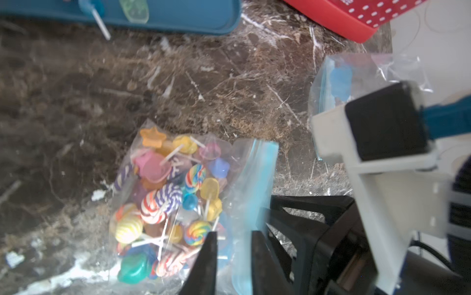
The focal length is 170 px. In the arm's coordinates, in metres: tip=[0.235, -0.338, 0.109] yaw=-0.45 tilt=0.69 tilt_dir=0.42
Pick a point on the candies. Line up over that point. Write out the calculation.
Candies: at (163, 201)
Spot straight below the gripper: (197, 205)
Gap right in the picture ≈ -0.032 m
Gap up in the picture ≈ 0.008 m
Picture right, in the arm's axes = (cos(yaw), sin(yaw)) = (cos(-0.45), sin(-0.45)) = (0.900, -0.435)
Picture up, in the arm's axes = (-sin(yaw), cos(yaw)) = (0.435, 0.900)
Move = gap right · picture right + gap up · picture up = -0.032 · (0.900, -0.435) + 0.008 · (0.435, 0.900) = (-0.025, 0.021) m
New position = tip + move = (0.235, -0.338) + (-0.025, 0.021) = (0.210, -0.317) m
Distance to move = √((-0.025)² + 0.021²) = 0.033 m
Lined up before moving (within 0.02 m)? 0.033 ≥ 0.02, so no
